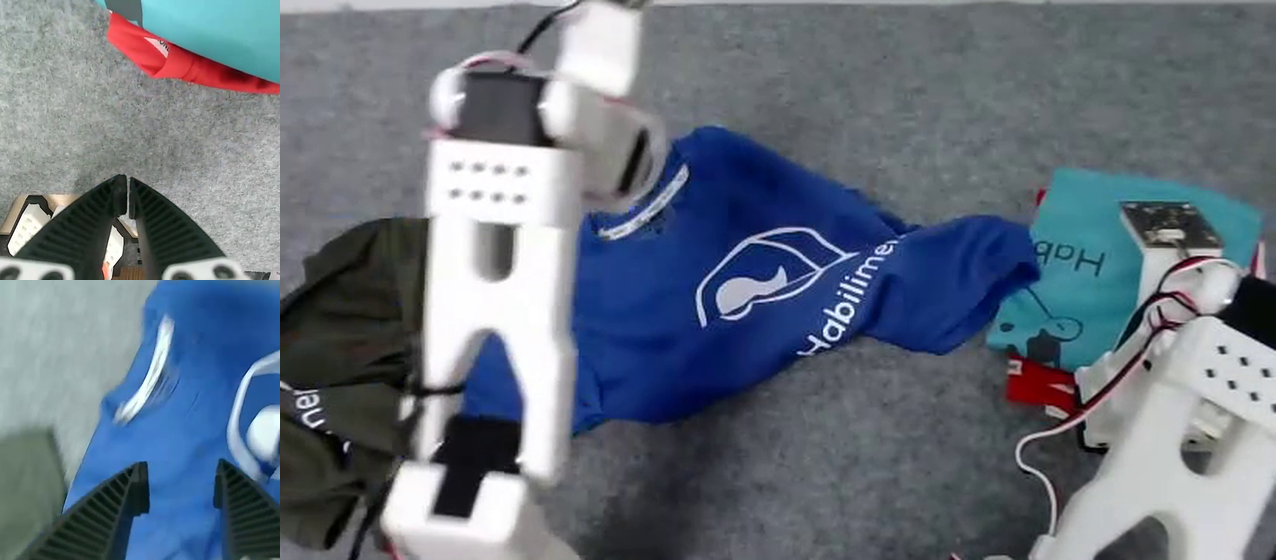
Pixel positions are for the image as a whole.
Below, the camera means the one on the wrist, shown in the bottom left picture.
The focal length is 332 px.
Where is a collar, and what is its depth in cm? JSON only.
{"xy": [150, 375], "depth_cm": 22.3}
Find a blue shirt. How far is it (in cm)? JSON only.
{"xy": [183, 414], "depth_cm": 22.5}
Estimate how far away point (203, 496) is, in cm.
22.5
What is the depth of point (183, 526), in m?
0.23
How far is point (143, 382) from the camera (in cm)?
22.5
